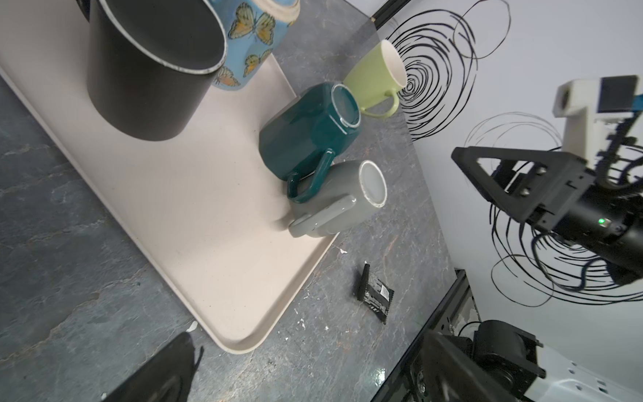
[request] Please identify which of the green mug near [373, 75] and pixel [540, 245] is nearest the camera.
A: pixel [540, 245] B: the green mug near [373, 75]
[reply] B
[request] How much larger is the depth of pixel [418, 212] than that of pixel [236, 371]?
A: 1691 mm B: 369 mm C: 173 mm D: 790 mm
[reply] B
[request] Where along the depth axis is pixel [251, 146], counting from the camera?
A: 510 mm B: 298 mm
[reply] B
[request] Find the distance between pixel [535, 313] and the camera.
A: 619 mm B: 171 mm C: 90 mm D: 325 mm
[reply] A
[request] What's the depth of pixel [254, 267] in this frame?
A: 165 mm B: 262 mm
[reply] B
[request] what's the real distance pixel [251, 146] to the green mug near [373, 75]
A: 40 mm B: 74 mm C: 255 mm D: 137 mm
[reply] C
